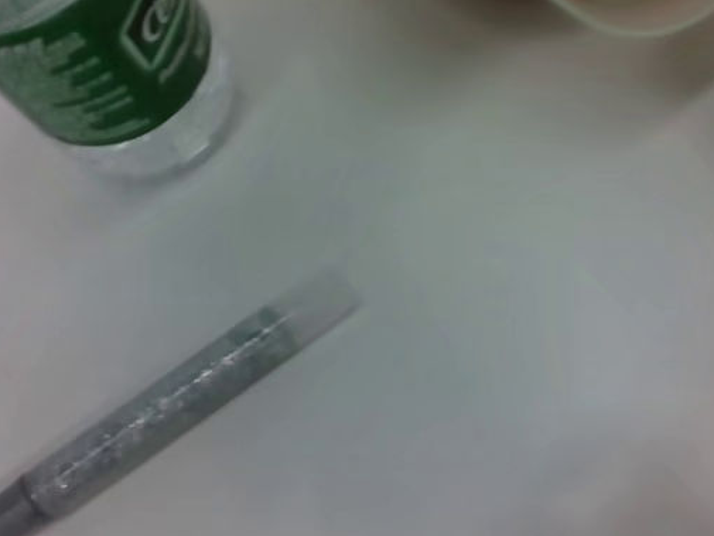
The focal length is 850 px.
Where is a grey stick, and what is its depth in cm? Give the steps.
Position in the image: (183, 413)
Edge pixels: (125, 402), (159, 451)
Apparent span = √((159 − 125)² + (451 − 402)²) = 60 px
True span ≈ 1.6 cm
Distance = focal length × true span ÷ apparent span = 850 × 1.6 ÷ 60 = 22.7 cm
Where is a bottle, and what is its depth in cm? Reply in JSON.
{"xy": [82, 24], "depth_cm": 19.2}
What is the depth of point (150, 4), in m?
0.205
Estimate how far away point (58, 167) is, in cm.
26.7
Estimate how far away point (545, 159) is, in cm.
24.5
